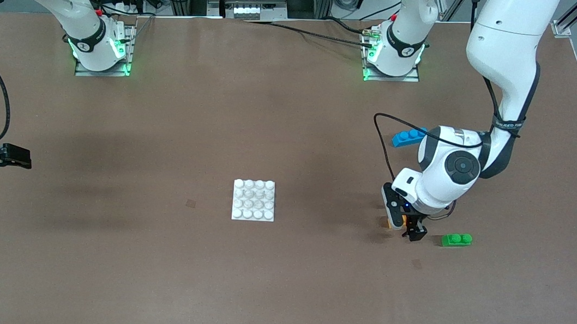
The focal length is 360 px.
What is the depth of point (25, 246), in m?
1.07
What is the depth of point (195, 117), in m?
1.21
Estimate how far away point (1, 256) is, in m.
1.06
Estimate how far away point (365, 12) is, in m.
2.22
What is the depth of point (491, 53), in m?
0.65
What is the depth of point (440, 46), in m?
1.31
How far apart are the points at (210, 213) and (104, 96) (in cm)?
57.0
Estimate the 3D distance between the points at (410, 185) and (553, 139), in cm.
72.2
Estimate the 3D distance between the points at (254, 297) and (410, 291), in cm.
44.8
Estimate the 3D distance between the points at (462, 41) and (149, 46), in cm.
115.5
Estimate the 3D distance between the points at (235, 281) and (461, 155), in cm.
65.1
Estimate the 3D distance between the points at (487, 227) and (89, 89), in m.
1.38
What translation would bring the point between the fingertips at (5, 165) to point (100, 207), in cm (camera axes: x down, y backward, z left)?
9.7, -37.8, -4.4
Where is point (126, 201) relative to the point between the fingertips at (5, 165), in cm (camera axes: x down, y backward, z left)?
8.0, -38.5, -12.1
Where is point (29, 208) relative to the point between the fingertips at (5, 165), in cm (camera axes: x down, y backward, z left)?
10.0, -37.9, 17.9
